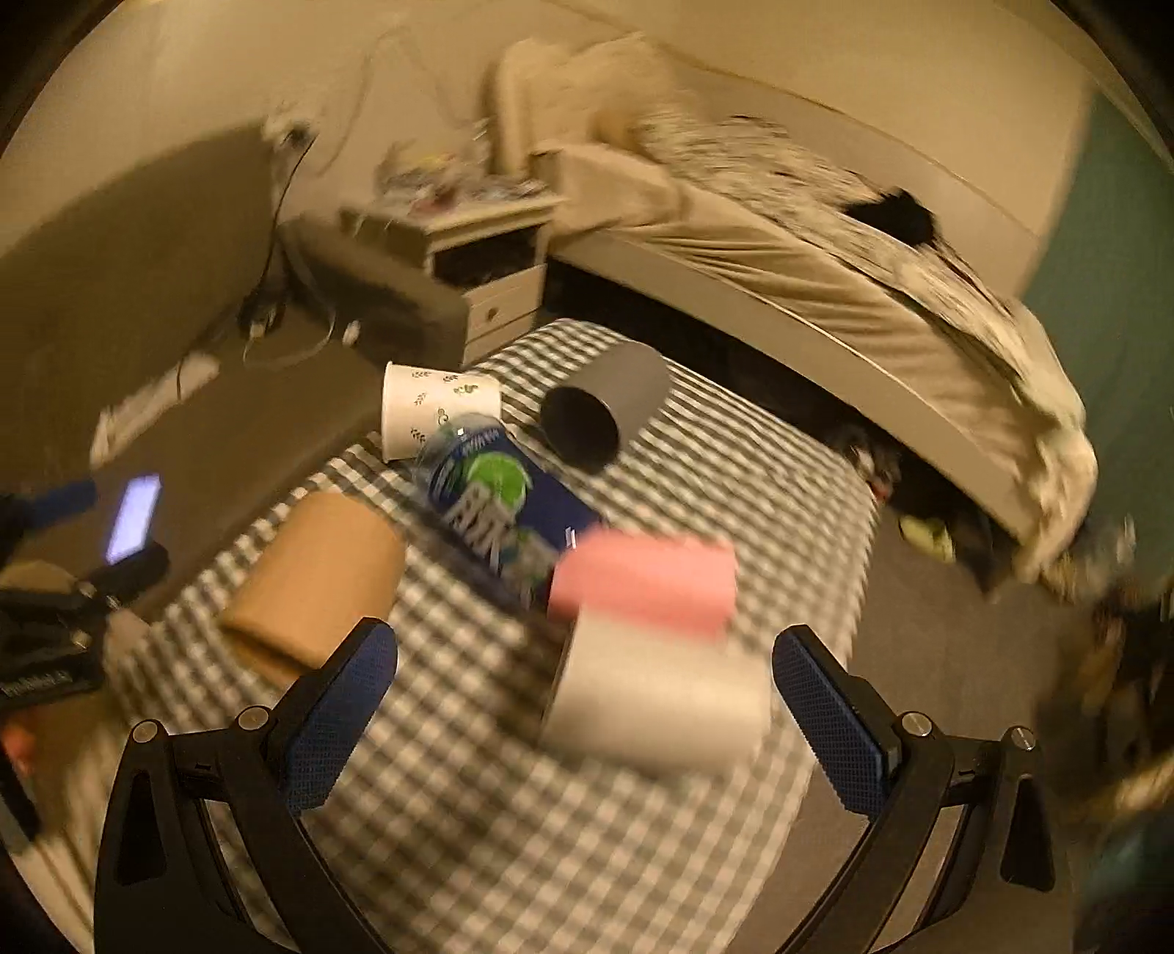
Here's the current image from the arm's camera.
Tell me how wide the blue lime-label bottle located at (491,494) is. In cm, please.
Roughly 5.9 cm
